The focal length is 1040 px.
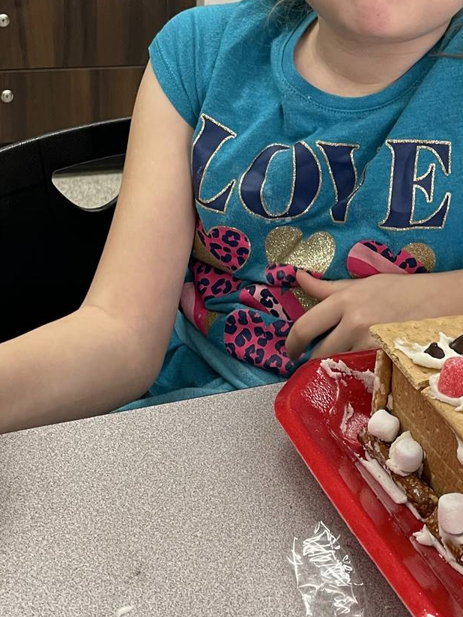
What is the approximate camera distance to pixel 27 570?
0.55 m

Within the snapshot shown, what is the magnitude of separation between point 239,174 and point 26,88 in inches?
69.5

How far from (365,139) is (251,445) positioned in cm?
36

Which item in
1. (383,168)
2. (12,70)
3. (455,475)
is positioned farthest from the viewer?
(12,70)

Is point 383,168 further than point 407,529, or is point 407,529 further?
point 383,168

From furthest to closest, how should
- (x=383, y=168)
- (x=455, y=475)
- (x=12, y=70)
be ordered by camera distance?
(x=12, y=70), (x=383, y=168), (x=455, y=475)

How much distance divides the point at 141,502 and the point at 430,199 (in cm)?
42

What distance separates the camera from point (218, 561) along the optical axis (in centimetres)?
55

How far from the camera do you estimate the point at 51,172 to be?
921 mm

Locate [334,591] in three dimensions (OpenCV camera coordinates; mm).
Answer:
(53, 143, 541)

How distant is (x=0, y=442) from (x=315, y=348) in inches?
11.0

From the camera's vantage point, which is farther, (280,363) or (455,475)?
(280,363)

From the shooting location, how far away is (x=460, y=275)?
81 cm

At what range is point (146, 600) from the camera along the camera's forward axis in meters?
0.53

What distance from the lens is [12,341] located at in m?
0.74

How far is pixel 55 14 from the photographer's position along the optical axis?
8.15 feet

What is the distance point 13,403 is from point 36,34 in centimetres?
193

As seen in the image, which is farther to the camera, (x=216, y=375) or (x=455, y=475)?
(x=216, y=375)

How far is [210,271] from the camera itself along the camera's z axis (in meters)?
0.97

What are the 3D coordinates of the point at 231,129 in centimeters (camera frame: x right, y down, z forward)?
(0, -16, 92)

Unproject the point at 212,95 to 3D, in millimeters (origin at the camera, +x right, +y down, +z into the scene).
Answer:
(-17, -192, 929)

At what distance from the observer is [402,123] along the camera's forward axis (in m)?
0.88

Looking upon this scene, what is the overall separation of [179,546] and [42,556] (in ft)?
0.23
